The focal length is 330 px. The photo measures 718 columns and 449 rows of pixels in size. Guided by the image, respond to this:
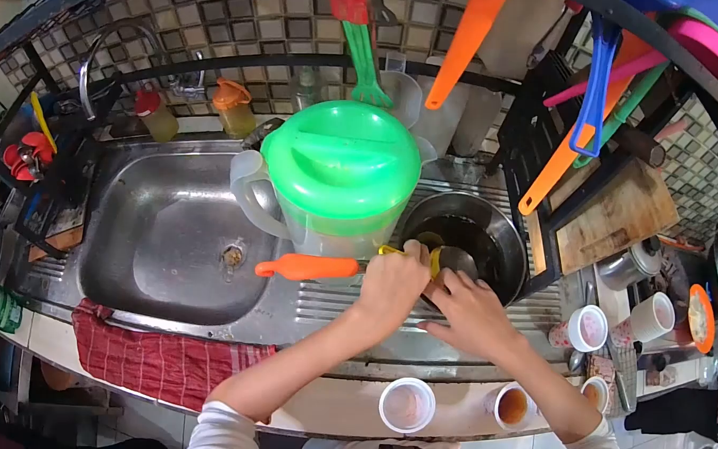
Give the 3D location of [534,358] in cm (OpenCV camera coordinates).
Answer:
(19.6, 14.3, 30.2)

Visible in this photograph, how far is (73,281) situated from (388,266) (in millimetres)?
655

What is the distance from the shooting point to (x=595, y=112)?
5.74 inches

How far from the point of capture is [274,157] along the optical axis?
0.319m

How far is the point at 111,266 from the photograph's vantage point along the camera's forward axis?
584 millimetres

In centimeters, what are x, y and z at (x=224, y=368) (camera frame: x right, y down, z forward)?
(-20.6, 21.6, 43.5)

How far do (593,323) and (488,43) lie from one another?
0.484m

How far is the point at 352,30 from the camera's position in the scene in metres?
0.485

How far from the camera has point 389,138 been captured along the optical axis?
0.323 m

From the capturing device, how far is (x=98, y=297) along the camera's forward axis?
51.4cm

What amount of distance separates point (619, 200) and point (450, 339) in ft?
0.972

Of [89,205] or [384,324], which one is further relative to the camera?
[89,205]

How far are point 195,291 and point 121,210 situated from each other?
30.7cm

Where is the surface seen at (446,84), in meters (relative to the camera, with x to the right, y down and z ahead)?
(0.067, -0.110, 0.233)

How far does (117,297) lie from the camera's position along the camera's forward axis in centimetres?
55.8

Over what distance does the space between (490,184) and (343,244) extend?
1.329 ft

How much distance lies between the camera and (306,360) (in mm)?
304

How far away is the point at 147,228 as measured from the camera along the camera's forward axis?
2.189 feet

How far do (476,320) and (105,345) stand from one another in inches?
23.38
